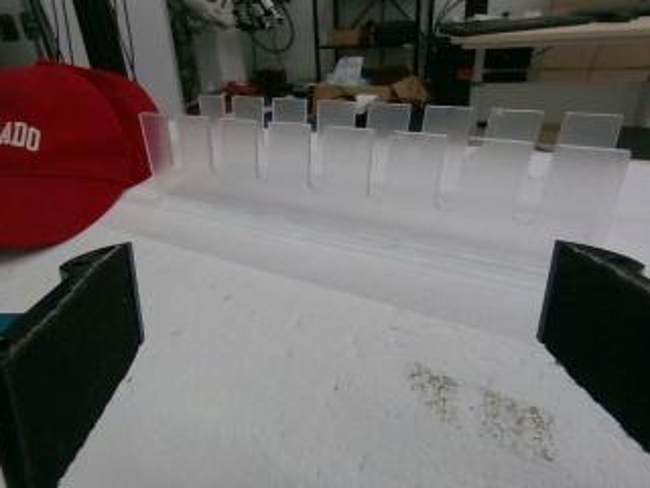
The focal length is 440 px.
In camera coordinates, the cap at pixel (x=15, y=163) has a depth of 30.2 centimeters.
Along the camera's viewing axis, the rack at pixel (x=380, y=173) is 24.7 centimeters out.
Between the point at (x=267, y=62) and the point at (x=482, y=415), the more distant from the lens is the point at (x=267, y=62).
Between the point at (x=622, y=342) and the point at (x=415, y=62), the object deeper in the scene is the point at (x=415, y=62).
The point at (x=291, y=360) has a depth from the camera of 18.2 centimeters.
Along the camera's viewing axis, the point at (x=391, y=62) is 327.1 centimeters out.
